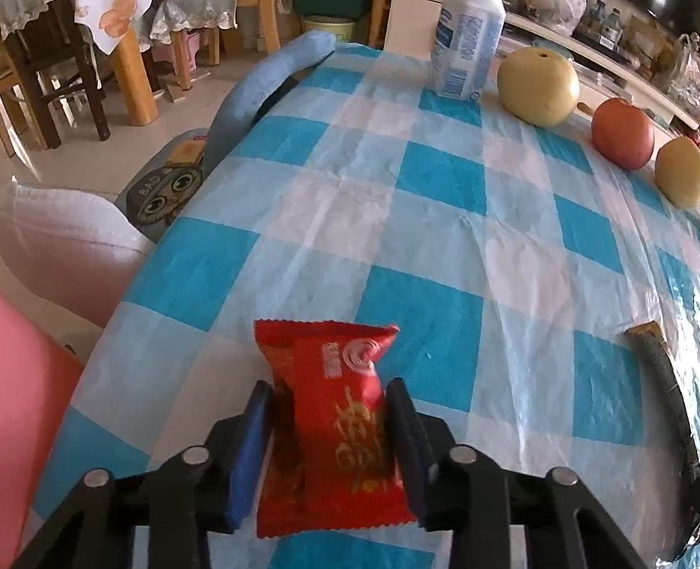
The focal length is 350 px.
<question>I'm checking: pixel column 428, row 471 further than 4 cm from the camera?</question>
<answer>yes</answer>
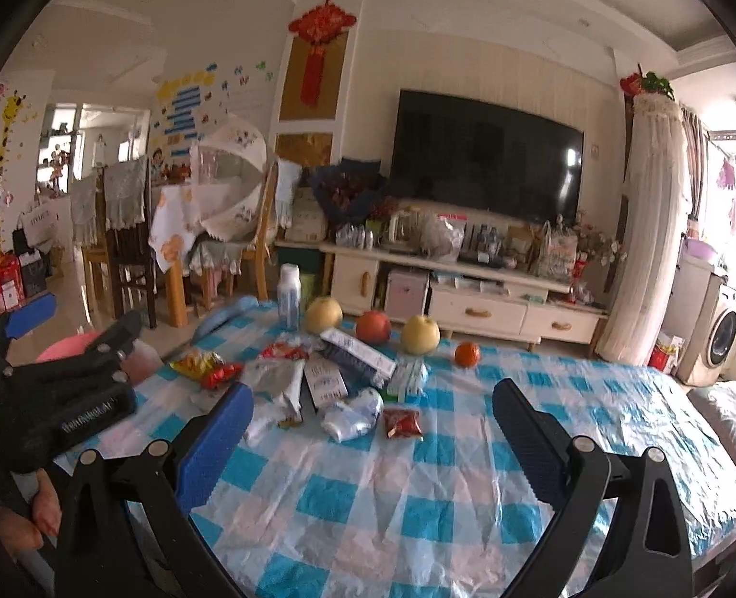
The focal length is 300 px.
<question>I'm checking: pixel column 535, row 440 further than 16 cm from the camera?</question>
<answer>no</answer>
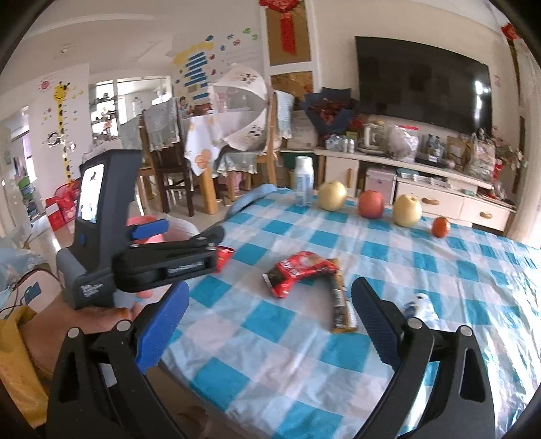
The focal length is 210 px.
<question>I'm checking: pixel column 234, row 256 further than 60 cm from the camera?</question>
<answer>no</answer>
